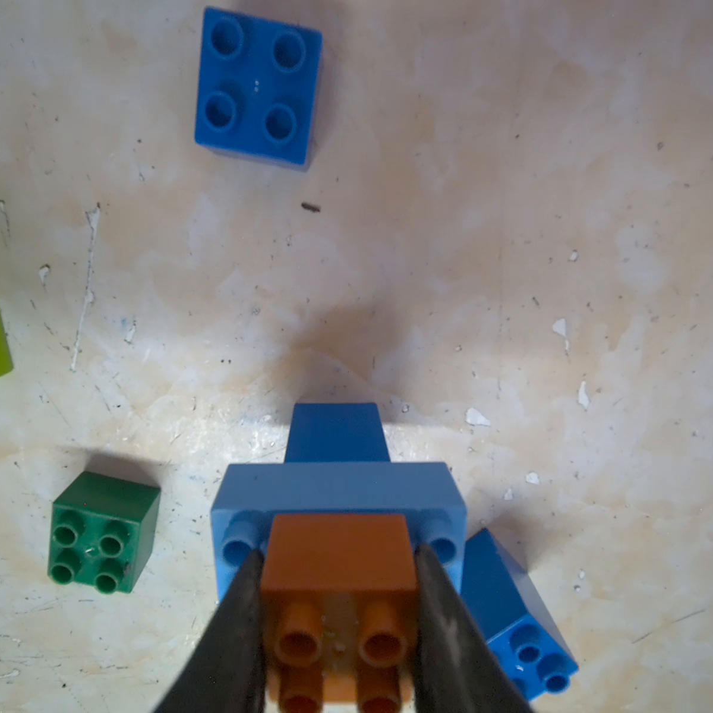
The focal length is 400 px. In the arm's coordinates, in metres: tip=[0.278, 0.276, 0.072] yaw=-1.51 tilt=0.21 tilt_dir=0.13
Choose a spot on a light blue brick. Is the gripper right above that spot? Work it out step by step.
Light blue brick: at (334, 495)
Where the gripper would land: (338, 571)
Gap right in the picture ≈ -0.001 m
Gap up in the picture ≈ 0.014 m
Picture right, in the arm's axes = (cos(yaw), sin(yaw)) = (cos(-1.51), sin(-1.51)) = (0.061, -0.998)
Picture up, in the arm's axes = (-sin(yaw), cos(yaw)) = (0.998, 0.061)
Move = gap right × picture right + gap up × picture up = -0.001 × (0.061, -0.998) + 0.014 × (0.998, 0.061) = (0.014, 0.002) m
New position = tip + move = (0.278, 0.276) + (0.014, 0.002) = (0.292, 0.278) m
Length of the move = √(0.014² + 0.002²) = 0.014 m
Lined up (within 0.02 m)? 0.014 < 0.02, so yes
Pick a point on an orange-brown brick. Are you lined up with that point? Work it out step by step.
Orange-brown brick: at (337, 574)
Where the gripper would land: (338, 571)
Gap right in the picture ≈ 0.000 m
Gap up in the picture ≈ 0.012 m
Picture right, in the arm's axes = (cos(yaw), sin(yaw)) = (cos(-1.51), sin(-1.51)) = (0.061, -0.998)
Picture up, in the arm's axes = (-sin(yaw), cos(yaw)) = (0.998, 0.061)
Move = gap right × picture right + gap up × picture up = 0.000 × (0.061, -0.998) + 0.012 × (0.998, 0.061) = (0.012, 0.001) m
New position = tip + move = (0.278, 0.276) + (0.012, 0.001) = (0.290, 0.277) m
Length of the move = √(0.012² + 0.001²) = 0.012 m
Lined up (within 0.02 m)? 0.012 < 0.02, so yes
